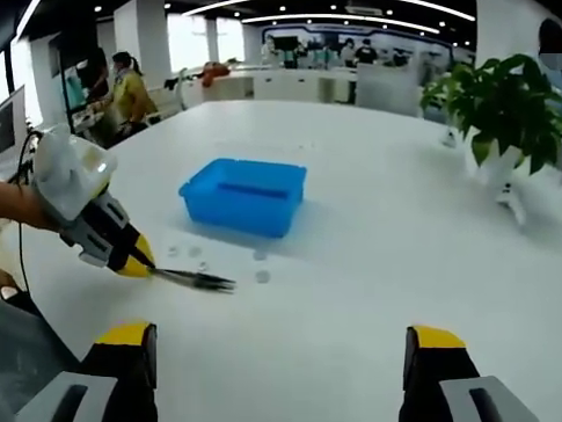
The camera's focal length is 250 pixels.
Of the spot at (326, 409) and the spot at (388, 254), the one nearer the lens is the spot at (326, 409).
Of the spot at (180, 174) and the spot at (246, 197), the one nearer the lens is the spot at (246, 197).
Of the spot at (250, 393) and the spot at (130, 190), the one nearer the lens is the spot at (250, 393).
Measured point to point, the spot at (130, 190) and the spot at (257, 5) are six hundred nineteen centimetres apart.
The distance separating the spot at (250, 393) and the spot at (326, 409) is roughly seven centimetres.
In camera coordinates, the spot at (257, 5) has a depth of four hundred twenty-nine centimetres.
A straight line from the spot at (180, 174) to the spot at (388, 254) would be forty-three centimetres long.
